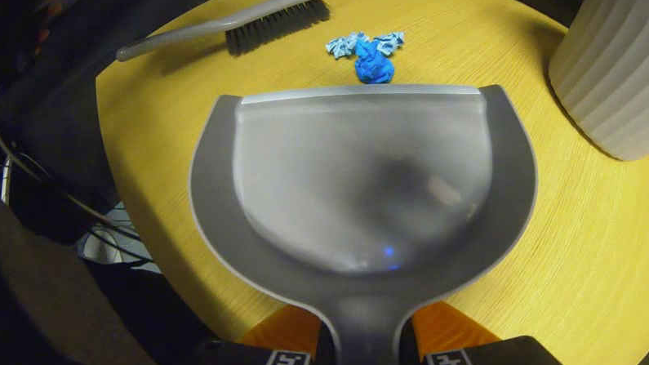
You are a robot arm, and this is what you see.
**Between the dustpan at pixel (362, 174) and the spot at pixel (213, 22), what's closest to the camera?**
dustpan at pixel (362, 174)

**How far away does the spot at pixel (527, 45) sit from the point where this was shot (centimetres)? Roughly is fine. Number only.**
28

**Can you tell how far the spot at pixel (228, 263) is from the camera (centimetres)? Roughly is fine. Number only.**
12

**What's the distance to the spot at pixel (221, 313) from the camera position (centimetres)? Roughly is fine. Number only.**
20

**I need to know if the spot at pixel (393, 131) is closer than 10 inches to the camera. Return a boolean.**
true

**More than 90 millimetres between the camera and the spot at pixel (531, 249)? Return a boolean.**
true

